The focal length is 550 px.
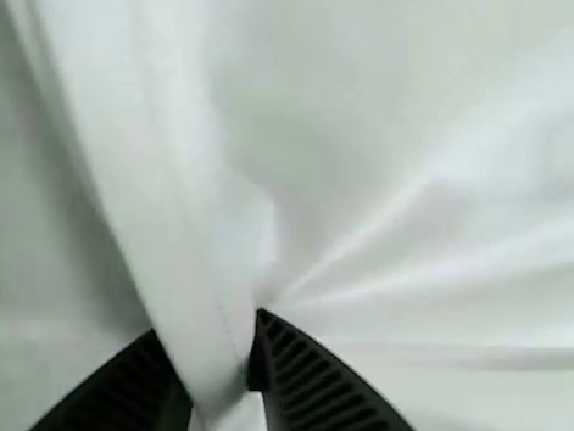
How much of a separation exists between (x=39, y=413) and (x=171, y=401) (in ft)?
0.159

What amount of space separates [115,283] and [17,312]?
0.021 meters

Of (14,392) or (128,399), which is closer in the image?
(128,399)

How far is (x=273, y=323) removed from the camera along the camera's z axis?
0.120m

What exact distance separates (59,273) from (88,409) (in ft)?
0.092

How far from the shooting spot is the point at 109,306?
11.0cm

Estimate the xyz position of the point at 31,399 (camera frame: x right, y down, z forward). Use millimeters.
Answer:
(-59, 42, 122)

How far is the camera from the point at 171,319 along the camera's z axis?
113 mm

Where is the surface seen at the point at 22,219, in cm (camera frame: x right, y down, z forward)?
(-4.8, 0.1, 9.7)

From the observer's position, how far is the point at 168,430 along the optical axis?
9.4cm

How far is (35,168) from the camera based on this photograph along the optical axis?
0.307 feet

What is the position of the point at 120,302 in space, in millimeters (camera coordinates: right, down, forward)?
(-34, 18, 109)

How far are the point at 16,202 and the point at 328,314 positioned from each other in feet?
0.242

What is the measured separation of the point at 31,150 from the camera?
0.092m

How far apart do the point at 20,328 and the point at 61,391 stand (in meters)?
0.021

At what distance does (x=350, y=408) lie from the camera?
95 mm

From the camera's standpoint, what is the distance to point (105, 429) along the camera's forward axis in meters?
0.087

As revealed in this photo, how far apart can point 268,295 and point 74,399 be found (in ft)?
0.160

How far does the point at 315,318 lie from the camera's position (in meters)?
0.132
